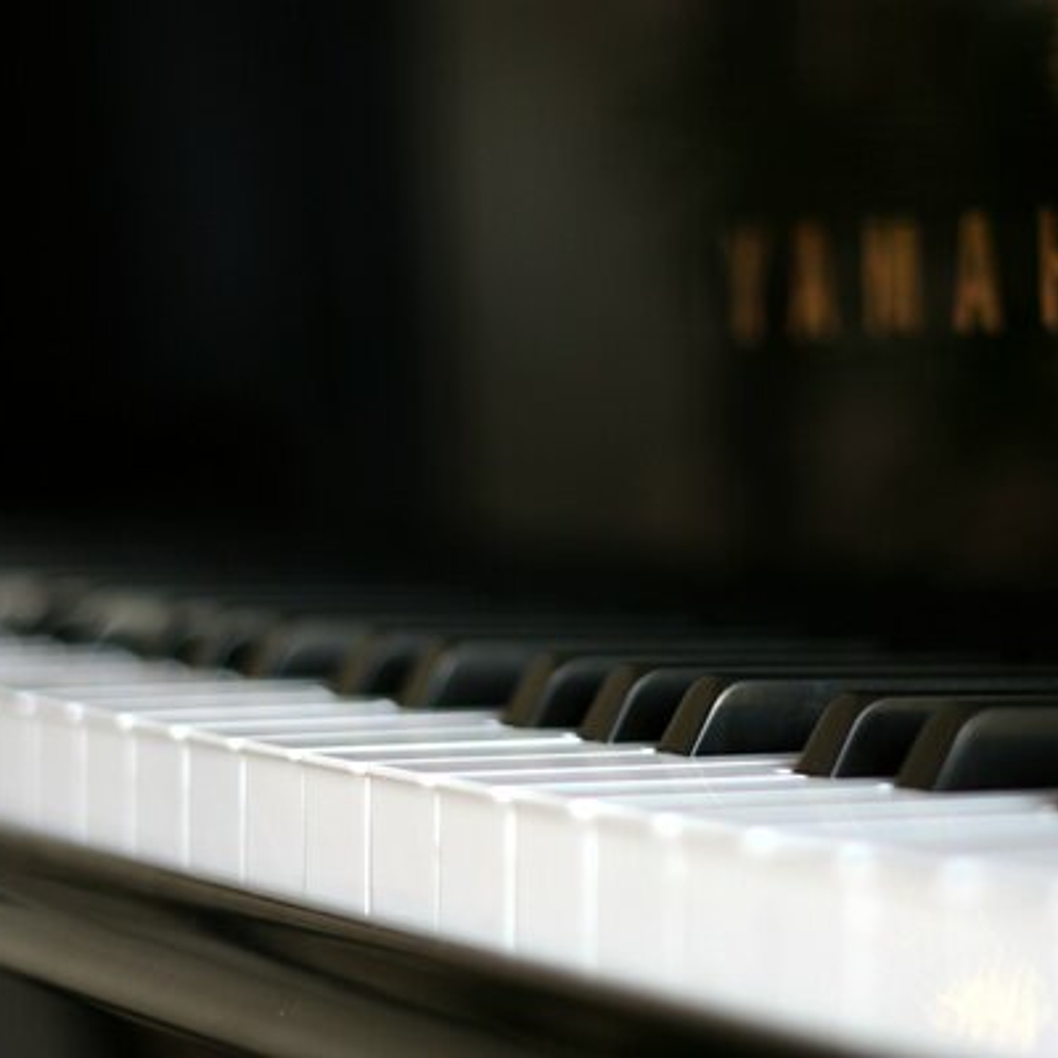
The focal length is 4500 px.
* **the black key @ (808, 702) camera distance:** 712mm.
